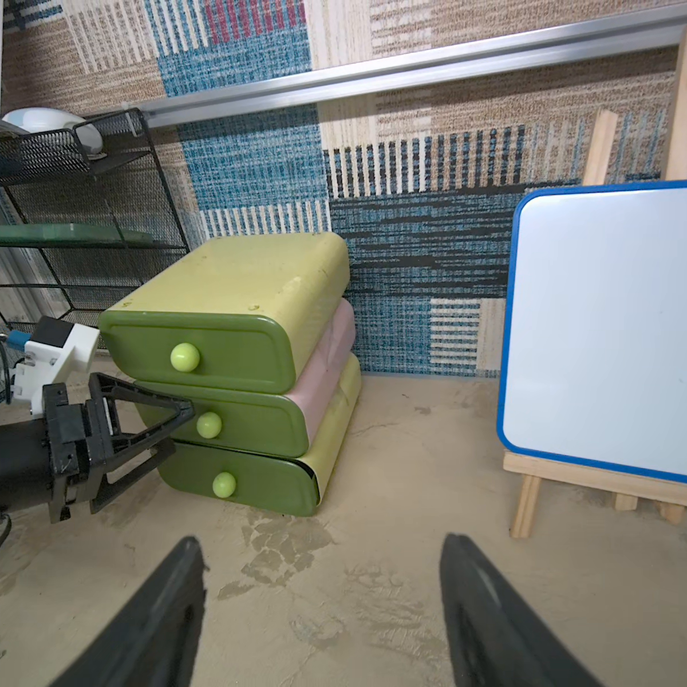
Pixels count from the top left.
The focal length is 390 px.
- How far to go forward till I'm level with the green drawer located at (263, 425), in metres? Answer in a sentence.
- In the pointing direction, the distance still to close between the jaws and the green drawer located at (263, 425) is 0.239 metres.
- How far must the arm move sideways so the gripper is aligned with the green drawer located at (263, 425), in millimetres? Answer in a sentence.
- Measured left/right from the fingertips, the green drawer located at (263, 425) sits 62 millimetres to the left.
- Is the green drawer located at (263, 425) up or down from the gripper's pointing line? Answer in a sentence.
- For pointing at the green drawer located at (263, 425), the required vertical shift in the gripper's frame is down.
